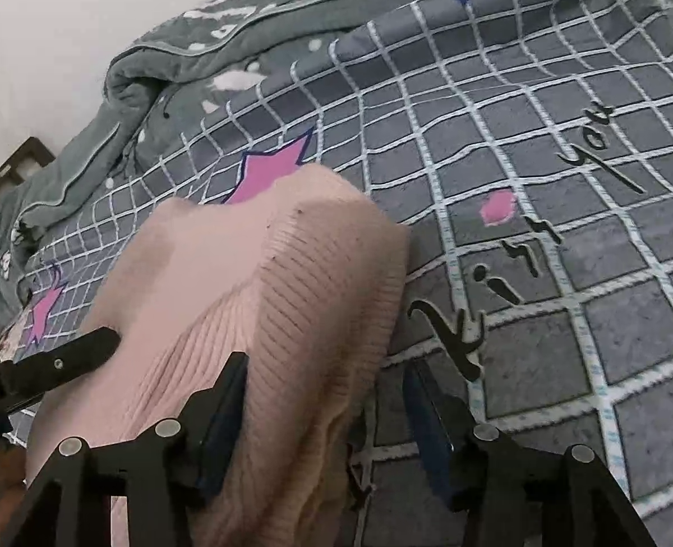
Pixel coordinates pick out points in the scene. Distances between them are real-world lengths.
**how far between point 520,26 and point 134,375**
Approximately 14.8in.

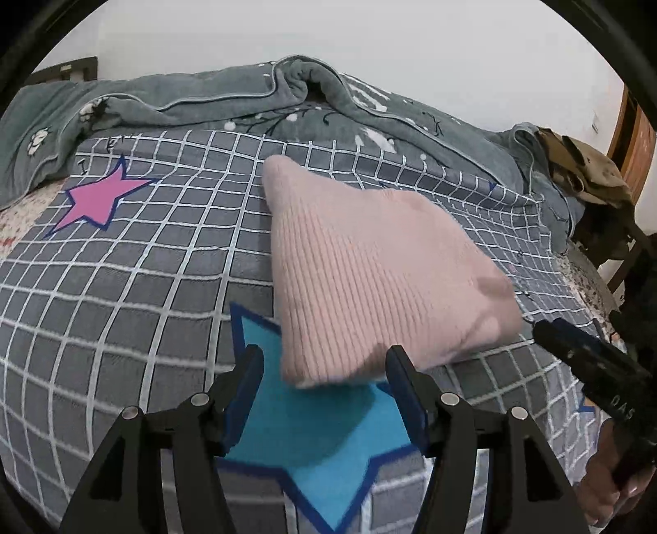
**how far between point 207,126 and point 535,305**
Approximately 22.9in.

